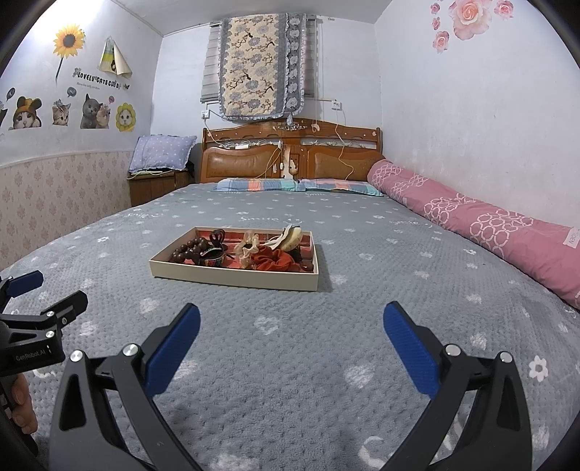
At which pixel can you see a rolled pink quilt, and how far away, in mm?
(471, 221), 639 mm

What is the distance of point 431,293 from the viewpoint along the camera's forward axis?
1.141 feet

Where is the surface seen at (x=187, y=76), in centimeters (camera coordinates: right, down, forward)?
(-113.4, -177.8, 179.8)

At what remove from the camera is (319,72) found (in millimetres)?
1801

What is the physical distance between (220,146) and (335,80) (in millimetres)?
1351

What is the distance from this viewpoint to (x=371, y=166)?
190.1 centimetres

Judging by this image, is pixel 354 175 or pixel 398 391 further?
pixel 354 175

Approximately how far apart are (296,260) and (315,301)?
0.453ft

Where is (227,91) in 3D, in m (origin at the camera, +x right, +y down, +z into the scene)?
(-0.618, -1.436, 1.781)

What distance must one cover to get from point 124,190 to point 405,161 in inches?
100.85

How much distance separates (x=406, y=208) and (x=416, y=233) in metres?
0.57

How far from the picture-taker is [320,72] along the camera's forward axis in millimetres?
1801

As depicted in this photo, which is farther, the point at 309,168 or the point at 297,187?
the point at 309,168

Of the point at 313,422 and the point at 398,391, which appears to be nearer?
the point at 313,422

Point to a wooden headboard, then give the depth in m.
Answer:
(290, 156), 1.960 m

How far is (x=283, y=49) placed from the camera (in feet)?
5.45

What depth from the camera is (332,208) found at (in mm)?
1092

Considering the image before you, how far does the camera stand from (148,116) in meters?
1.86

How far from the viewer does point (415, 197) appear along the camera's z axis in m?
1.09
